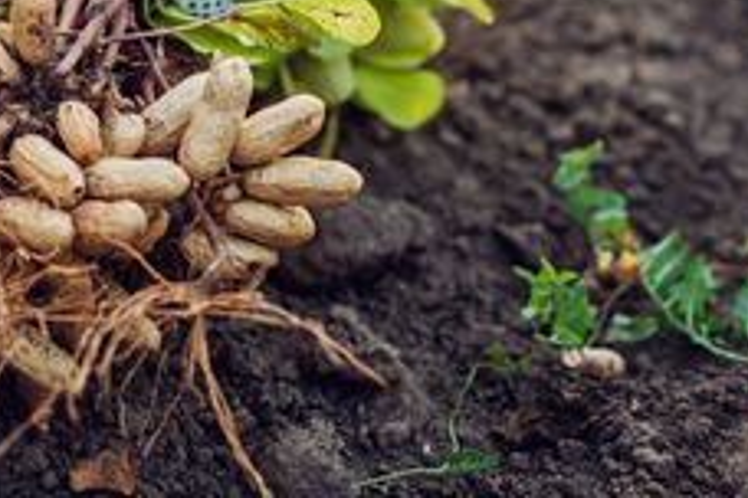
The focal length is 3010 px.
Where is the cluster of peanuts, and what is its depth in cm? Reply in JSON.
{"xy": [96, 155], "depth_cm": 95.8}
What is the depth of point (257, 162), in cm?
97.3
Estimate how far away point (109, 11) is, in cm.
101.7
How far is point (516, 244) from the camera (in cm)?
112.9
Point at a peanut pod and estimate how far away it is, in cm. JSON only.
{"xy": [303, 181], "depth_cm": 96.5}
